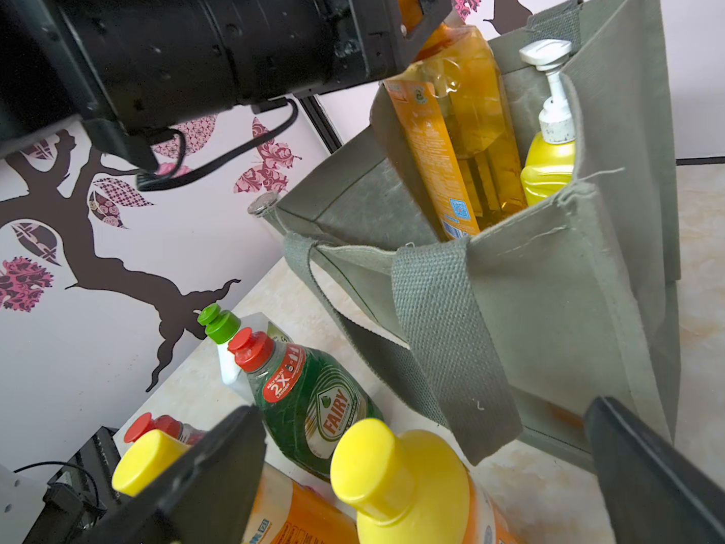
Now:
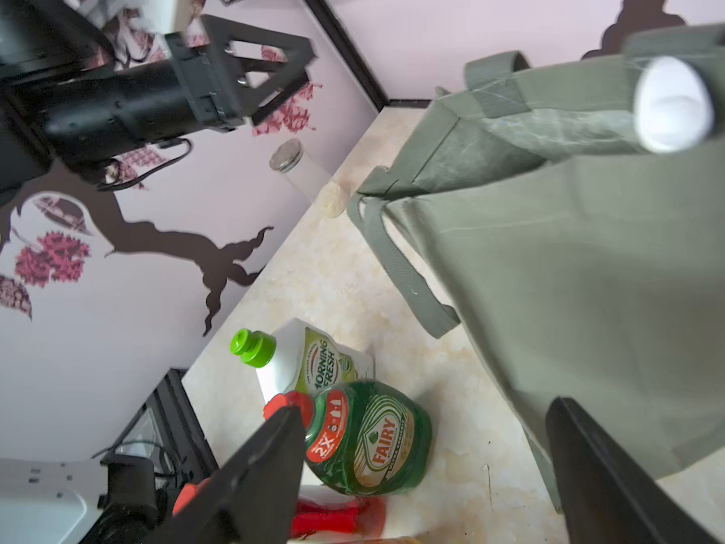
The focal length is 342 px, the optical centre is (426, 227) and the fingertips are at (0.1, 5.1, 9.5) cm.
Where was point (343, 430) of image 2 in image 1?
[299, 374]
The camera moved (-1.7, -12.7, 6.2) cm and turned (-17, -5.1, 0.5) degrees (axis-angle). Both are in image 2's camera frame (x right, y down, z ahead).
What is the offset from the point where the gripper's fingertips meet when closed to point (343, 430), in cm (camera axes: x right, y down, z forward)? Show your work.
Same point in image 1: (299, 374)
Lens distortion: small
With the camera's turn undone = (299, 374) rotated by (17, 5.1, -0.5) degrees = (342, 263)
Parallax in y = 263 - 430 = -167 px
Pixels from centre = 263 - 227 = 36 px
Depth = (focal length * move down - pixels from centre * move ahead) / parallax = (342 * (-12.7) - 36 * 6.2) / (-167) = (-4343.4 - 223.2) / (-167) = -4566.6 / (-167) = 27.3 cm
Right of the camera: about -6.6 cm
Down from the camera: about 15.1 cm
Offset = (right, down, depth) - fingertips = (-6.6, 15.1, 27.3) - (0.1, 5.1, 9.5) = (-6.7, 10.0, 17.8) cm
Between the fingers? no
